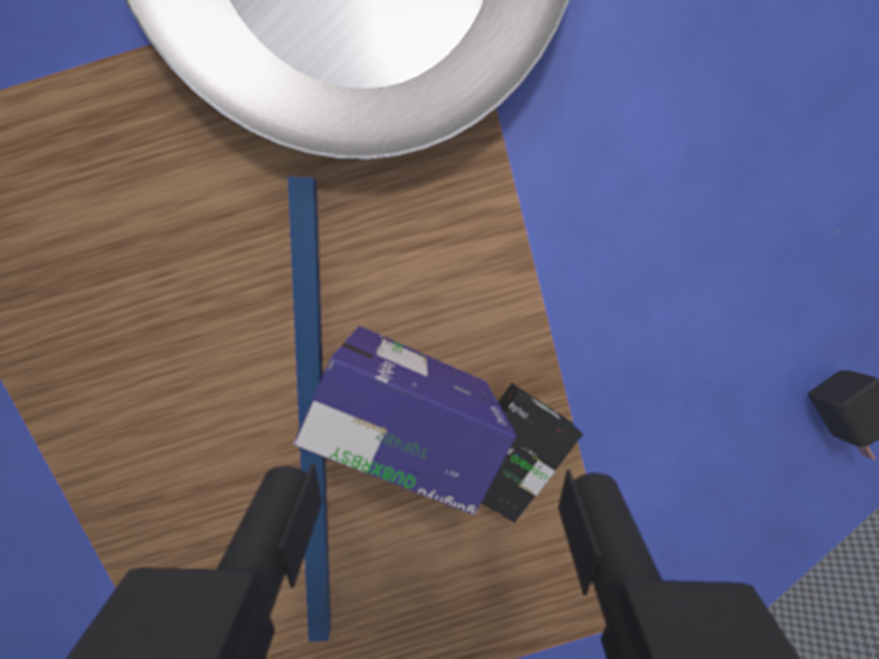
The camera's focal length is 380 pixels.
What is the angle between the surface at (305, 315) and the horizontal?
approx. 0°
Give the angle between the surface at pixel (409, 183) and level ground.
approx. 0°
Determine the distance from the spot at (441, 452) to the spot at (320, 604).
approx. 16.1 cm
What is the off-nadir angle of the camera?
approx. 11°
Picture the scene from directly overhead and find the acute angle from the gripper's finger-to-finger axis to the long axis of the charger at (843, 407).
approx. 51°
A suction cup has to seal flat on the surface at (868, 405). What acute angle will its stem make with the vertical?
approx. 0°
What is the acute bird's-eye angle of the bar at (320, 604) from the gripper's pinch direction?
approx. 90°
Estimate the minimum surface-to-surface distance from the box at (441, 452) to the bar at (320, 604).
approx. 0.5 cm
